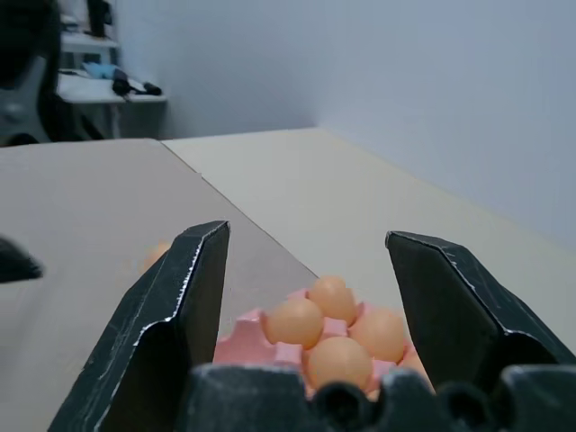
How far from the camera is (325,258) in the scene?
0.386 m

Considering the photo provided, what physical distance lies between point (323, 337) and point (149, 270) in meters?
0.204

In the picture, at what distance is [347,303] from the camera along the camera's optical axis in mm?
276

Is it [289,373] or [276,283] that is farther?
[276,283]

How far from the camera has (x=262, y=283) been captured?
33.6 cm

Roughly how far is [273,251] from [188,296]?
322 millimetres

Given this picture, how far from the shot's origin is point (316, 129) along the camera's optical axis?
82.8cm

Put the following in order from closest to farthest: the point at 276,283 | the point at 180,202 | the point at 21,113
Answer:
the point at 276,283 → the point at 180,202 → the point at 21,113

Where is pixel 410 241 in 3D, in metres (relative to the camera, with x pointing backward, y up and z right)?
(-0.089, -0.007, 0.032)

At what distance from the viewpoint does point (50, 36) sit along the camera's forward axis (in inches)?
36.10

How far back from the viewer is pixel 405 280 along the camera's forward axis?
0.303ft

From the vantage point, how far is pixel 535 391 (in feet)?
0.181

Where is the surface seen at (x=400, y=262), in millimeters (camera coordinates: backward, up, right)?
(-95, -13, 31)

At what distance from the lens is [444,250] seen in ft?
0.246

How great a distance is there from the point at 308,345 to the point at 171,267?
19.8 cm

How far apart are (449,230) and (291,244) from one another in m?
0.237

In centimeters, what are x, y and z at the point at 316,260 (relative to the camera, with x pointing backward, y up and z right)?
(-38.0, -4.8, 3.5)

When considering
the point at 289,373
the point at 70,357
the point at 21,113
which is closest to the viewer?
the point at 289,373

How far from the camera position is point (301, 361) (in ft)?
0.768

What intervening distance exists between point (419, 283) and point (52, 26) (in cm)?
117.0

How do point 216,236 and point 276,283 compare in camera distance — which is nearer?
point 216,236

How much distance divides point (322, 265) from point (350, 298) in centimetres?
9.5

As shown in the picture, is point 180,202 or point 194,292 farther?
point 180,202
